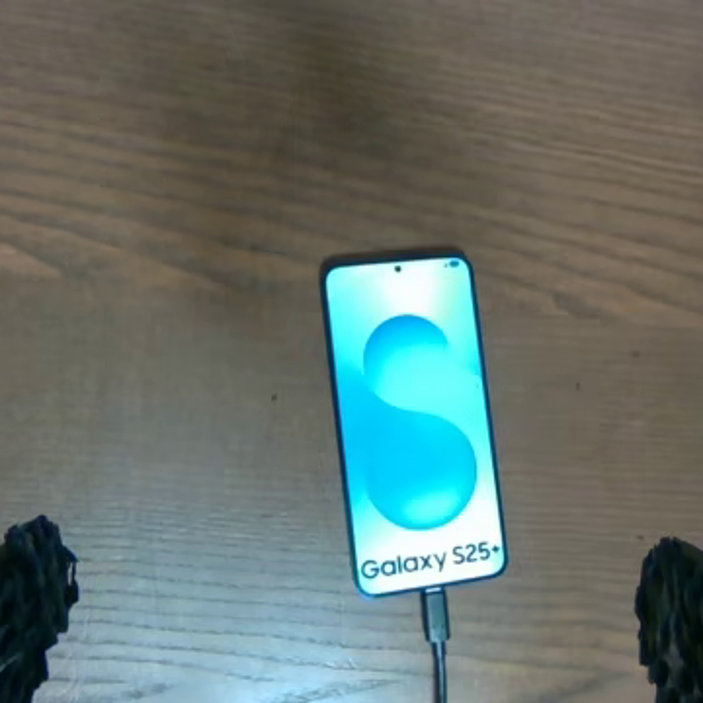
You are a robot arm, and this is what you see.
Measured from the camera, the phone at (424, 520) is 301mm away.
Measured sideways from the fingers, the position of the phone at (424, 520) is 34mm to the right.
